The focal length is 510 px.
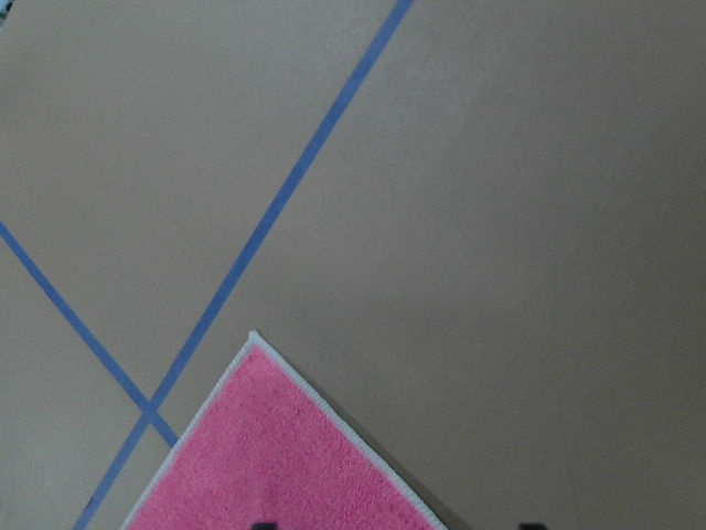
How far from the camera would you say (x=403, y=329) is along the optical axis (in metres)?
0.29

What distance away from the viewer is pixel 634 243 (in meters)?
0.24

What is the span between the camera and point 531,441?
25.7 centimetres

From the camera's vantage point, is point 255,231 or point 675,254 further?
point 255,231

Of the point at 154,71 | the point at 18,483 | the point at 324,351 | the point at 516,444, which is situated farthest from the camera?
the point at 18,483

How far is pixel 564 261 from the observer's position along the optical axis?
0.847 ft

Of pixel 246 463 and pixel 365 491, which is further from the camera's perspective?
pixel 246 463

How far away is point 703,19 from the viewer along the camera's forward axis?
0.791 feet

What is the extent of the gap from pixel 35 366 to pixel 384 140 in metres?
0.35

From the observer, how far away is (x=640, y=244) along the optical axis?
24.4cm

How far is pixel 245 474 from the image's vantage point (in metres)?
0.33

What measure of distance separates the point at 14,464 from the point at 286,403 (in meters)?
0.28

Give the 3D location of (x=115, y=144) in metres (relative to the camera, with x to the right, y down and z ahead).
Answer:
(-0.194, -0.097, 0.415)

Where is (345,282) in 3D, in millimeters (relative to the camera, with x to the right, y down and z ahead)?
(-5, 12, 311)

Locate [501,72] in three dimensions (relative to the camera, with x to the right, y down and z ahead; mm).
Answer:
(82, -105, 281)

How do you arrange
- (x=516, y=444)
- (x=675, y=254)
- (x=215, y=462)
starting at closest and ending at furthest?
(x=675, y=254) → (x=516, y=444) → (x=215, y=462)

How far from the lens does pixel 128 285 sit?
393 mm

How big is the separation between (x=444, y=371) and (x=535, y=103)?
153 millimetres

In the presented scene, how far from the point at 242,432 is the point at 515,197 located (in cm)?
22.3

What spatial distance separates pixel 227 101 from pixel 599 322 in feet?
0.93

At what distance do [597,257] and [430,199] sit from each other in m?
0.09

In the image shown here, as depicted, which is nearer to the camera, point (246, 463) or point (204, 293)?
point (246, 463)

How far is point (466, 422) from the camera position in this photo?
0.892ft
